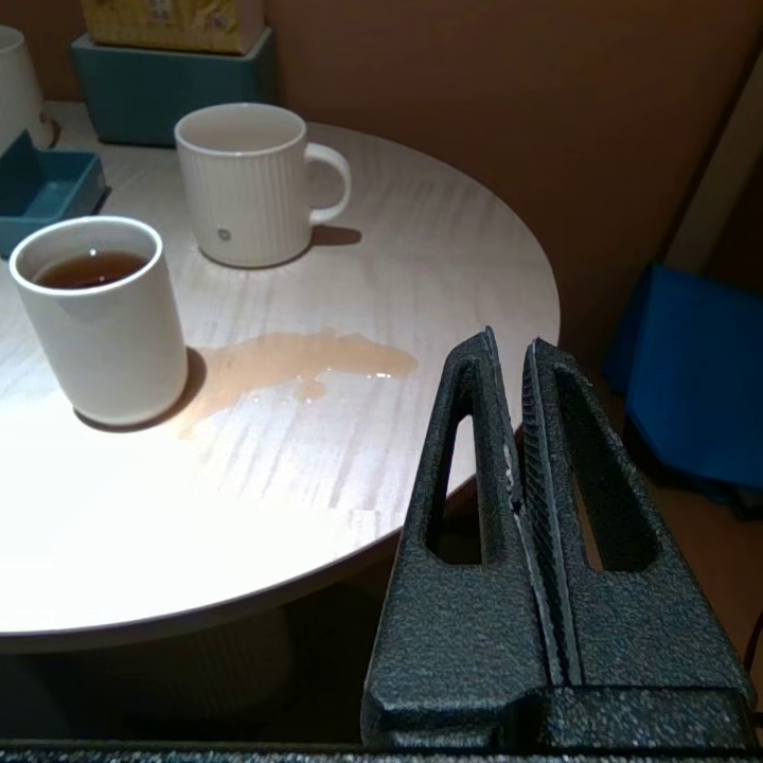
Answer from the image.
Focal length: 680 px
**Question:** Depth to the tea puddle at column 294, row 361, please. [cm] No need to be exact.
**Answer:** 45 centimetres.

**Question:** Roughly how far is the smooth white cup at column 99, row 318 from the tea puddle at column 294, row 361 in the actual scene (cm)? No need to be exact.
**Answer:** 13 centimetres.

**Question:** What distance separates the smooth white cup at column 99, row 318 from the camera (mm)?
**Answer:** 335 millimetres.

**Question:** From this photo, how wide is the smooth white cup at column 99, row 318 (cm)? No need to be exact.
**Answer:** 7 centimetres.

